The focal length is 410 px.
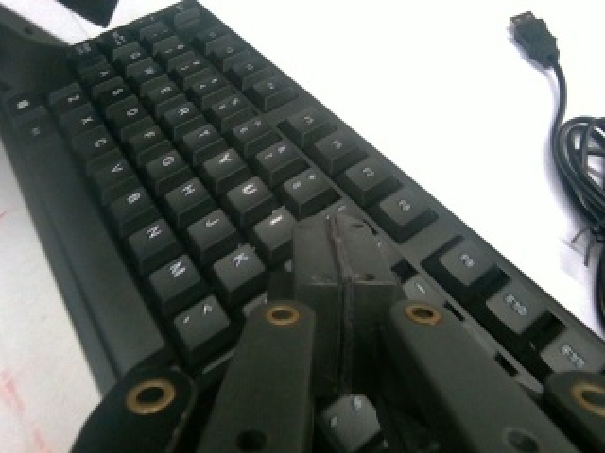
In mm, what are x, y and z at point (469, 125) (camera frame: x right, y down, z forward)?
(81, -49, 202)

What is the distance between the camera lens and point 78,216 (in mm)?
151

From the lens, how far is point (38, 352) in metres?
0.140

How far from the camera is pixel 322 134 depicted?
0.172 m

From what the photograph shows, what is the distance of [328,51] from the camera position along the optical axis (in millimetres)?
236

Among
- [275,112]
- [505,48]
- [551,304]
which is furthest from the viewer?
[505,48]

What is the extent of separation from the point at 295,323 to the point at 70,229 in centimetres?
11.8

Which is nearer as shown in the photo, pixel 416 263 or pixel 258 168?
pixel 416 263

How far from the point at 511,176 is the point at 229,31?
0.160m

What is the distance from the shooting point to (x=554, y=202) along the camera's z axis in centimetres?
17.5

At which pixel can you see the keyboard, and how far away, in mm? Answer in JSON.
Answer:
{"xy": [174, 178], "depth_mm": 159}

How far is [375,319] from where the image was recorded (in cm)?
7.7

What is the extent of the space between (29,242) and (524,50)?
271 mm

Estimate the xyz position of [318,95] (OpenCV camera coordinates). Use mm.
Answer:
(8, -68, 214)

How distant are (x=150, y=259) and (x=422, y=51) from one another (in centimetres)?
19.0

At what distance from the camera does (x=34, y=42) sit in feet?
0.443

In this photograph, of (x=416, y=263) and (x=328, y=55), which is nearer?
(x=416, y=263)

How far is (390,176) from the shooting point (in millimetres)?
153
